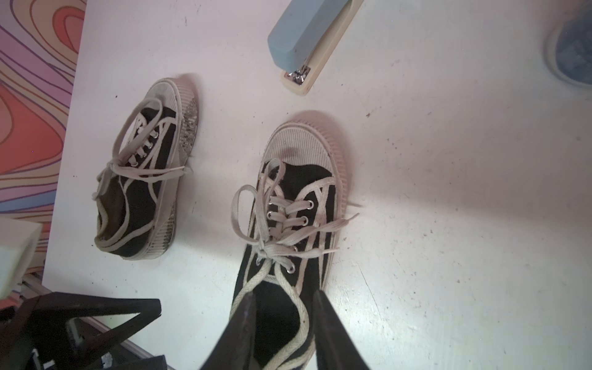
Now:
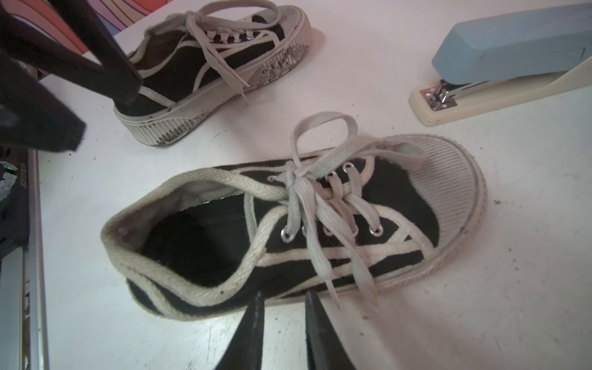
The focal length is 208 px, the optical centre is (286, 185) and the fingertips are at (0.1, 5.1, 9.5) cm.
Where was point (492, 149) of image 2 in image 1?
[348, 79]
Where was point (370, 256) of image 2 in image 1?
[321, 216]
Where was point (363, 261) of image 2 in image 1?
[321, 224]
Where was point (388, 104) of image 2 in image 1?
[273, 97]
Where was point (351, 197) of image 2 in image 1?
[287, 210]
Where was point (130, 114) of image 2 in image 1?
[135, 252]
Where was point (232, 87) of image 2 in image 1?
[174, 177]
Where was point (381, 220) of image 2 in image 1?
[306, 199]
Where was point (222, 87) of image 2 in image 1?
[169, 182]
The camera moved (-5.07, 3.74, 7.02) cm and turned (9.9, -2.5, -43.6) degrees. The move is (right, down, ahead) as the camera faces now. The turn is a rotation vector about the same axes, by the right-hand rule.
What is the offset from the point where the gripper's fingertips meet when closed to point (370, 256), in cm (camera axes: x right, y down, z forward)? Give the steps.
Match in image 1: (321, 216)
Lens distortion: small
Corrected for the turn = (321, 216) rotated by (-9.9, 2.5, 43.6) degrees = (285, 271)
Shift in x = 285 − 370 = -85 px
Pixels from centre = 285 − 286 = -1 px
Depth = (focal length × move right − pixels from centre × move ahead) / shift = (208 × (-5.07) − (-1) × 7.02) / (-85) = (-1054.56 − (-7.02)) / (-85) = -1047.54 / (-85) = 12.3 cm
Right of the camera ≈ 4.9 cm
Down from the camera ≈ 3.9 cm
Offset = (right, down, depth) − fingertips = (4.9, 3.9, 12.3) − (0.1, 5.1, 9.5) = (4.8, -1.2, 2.8) cm
If I closed now, would that point be between the fingertips? no
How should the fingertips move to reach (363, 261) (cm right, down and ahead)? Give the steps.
Match in image 1: (321, 224)
Lens distortion: small
Corrected for the turn = (321, 224) rotated by (-9.9, 2.5, 43.6) degrees = (279, 278)
Shift in x = 279 − 363 = -84 px
Pixels from centre = 279 − 286 = -7 px
Depth = (focal length × move right − pixels from centre × move ahead) / shift = (208 × (-5.07) − (-7) × 7.02) / (-84) = (-1054.56 − (-49.14)) / (-84) = -1005.42 / (-84) = 12.0 cm
Right of the camera ≈ 4.4 cm
Down from the camera ≈ 4.1 cm
Offset = (right, down, depth) − fingertips = (4.4, 4.1, 12.0) − (0.1, 5.1, 9.5) = (4.3, -1.0, 2.5) cm
If I closed now, would that point be between the fingertips? no
